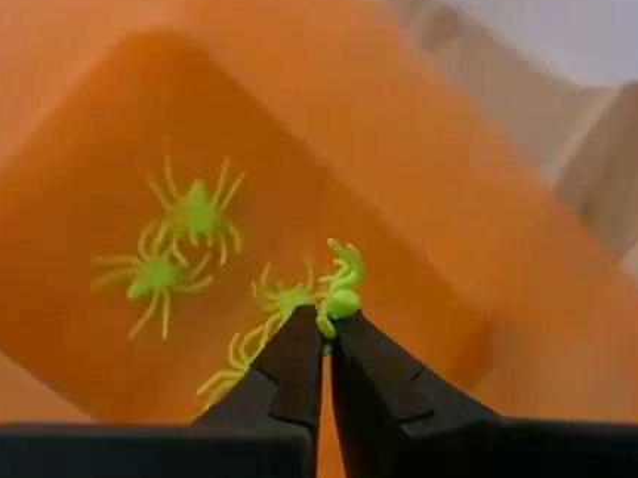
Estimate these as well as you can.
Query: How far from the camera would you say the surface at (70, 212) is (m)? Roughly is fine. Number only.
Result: 0.13
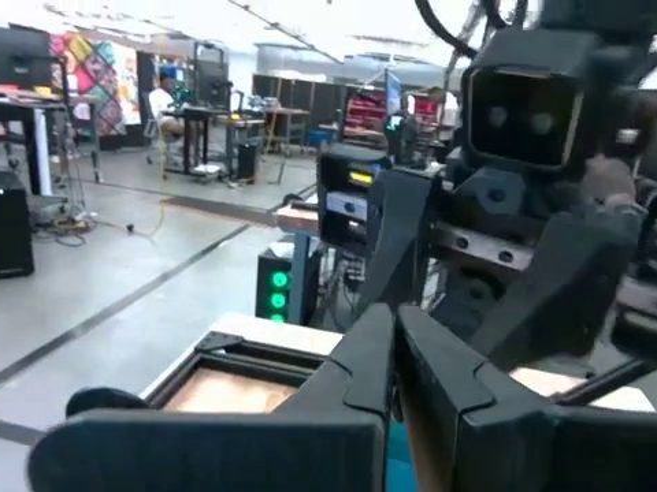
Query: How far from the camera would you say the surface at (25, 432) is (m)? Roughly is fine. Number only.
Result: 1.67
